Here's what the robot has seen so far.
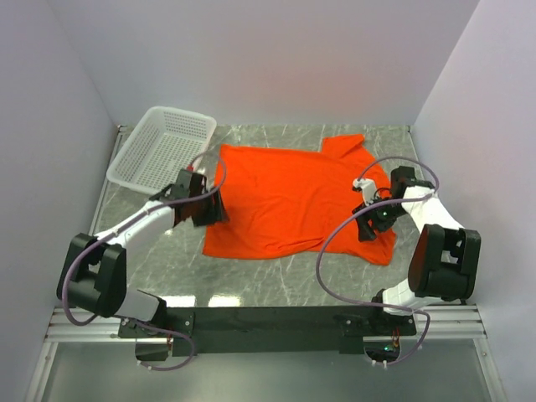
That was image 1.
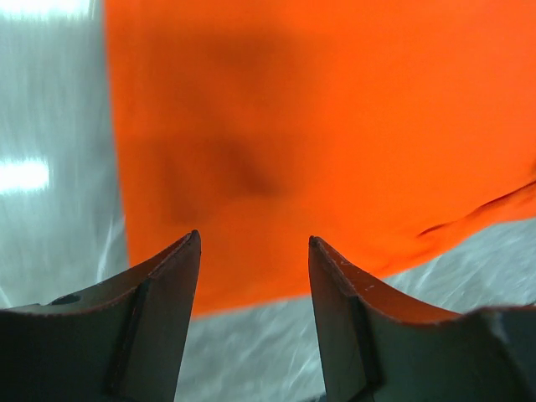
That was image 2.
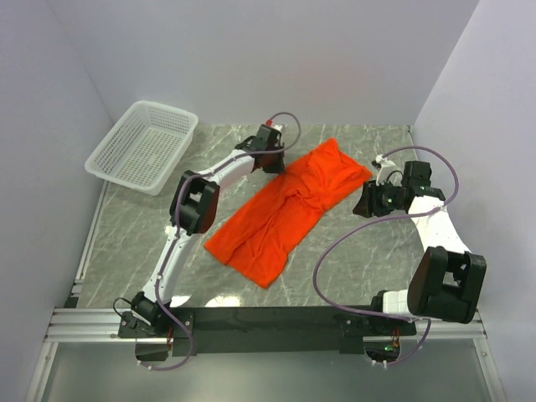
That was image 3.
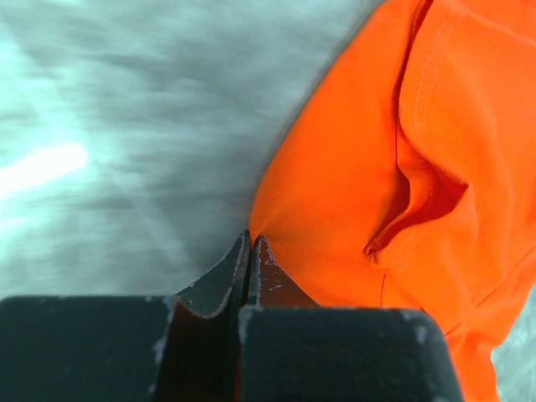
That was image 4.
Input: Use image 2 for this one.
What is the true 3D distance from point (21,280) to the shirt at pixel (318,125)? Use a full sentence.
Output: The vector from point (21,280) to the shirt at pixel (318,125) has a length of 18.3 cm.
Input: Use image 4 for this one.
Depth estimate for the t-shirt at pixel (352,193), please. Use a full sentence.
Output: The depth of the t-shirt at pixel (352,193) is 16.4 cm.
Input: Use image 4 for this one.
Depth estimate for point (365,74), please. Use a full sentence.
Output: Point (365,74) has a depth from the camera of 15.5 cm.
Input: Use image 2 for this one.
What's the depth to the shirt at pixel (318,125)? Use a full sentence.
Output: Along the camera's viewing axis, the shirt at pixel (318,125) is 19.9 cm out.
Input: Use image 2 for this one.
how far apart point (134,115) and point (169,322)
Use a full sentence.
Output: Measured point to point, point (134,115) and point (169,322) are 10.1 cm apart.
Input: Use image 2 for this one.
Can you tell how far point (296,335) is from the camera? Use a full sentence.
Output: Point (296,335) lies at roughly 27.5 cm from the camera.
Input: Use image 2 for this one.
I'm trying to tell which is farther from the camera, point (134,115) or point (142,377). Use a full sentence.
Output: Depth comparison of point (134,115) and point (142,377): the farther is point (134,115).
